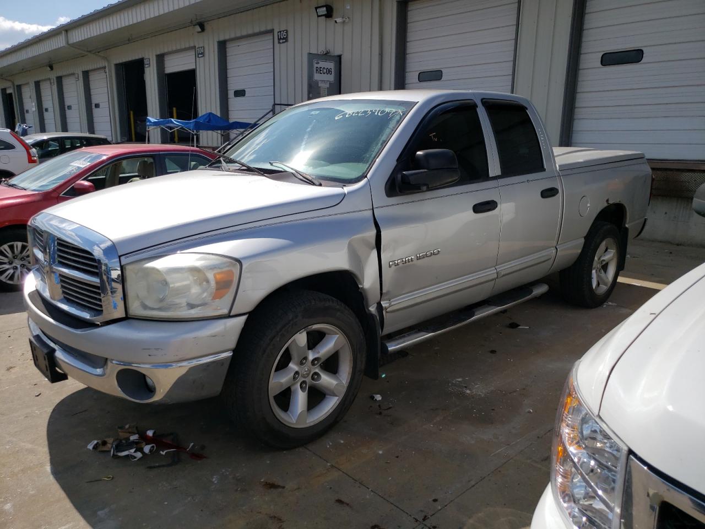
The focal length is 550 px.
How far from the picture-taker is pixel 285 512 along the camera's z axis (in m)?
2.58

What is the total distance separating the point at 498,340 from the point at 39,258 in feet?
11.3

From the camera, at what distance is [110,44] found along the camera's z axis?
1978 cm

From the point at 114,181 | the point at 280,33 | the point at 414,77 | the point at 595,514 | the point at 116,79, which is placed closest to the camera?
the point at 595,514

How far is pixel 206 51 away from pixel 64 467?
15.0 metres

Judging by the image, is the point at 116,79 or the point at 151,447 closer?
the point at 151,447

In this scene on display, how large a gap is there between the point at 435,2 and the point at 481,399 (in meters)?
9.04

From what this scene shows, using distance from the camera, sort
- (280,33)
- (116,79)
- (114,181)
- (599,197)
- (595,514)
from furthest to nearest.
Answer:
(116,79) → (280,33) → (114,181) → (599,197) → (595,514)

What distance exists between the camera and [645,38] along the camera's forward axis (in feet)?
26.5

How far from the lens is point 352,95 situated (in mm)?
4102

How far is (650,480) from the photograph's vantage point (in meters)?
1.22

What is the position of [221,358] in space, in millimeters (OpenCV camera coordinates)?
(-616, 440, 2600)

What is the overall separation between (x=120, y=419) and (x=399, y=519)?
73.1 inches

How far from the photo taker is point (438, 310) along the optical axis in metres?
3.72

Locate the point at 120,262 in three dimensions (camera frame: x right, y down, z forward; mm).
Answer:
(-1054, -11, 2518)

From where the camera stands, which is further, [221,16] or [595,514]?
[221,16]

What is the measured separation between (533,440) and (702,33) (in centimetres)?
715

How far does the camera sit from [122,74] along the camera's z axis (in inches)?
810

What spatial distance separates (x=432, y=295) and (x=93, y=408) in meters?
2.28

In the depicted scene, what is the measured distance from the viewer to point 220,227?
2.67 meters

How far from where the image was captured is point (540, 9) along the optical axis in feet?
29.2

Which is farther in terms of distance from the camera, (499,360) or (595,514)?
(499,360)

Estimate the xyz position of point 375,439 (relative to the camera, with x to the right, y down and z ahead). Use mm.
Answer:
(134, 1004, 3182)
